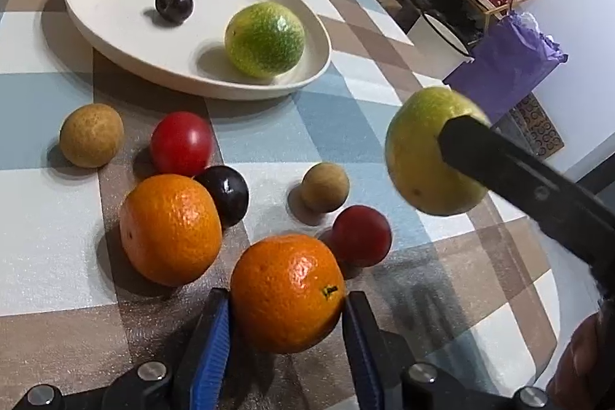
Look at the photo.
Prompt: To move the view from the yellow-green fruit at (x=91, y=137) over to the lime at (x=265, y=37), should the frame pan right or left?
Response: right

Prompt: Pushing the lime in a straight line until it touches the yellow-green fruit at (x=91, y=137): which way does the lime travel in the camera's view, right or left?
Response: left

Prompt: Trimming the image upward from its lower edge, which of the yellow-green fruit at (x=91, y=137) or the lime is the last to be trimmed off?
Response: the lime

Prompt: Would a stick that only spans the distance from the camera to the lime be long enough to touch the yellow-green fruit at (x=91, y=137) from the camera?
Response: yes

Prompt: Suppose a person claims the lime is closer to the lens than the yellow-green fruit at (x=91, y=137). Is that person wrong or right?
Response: wrong

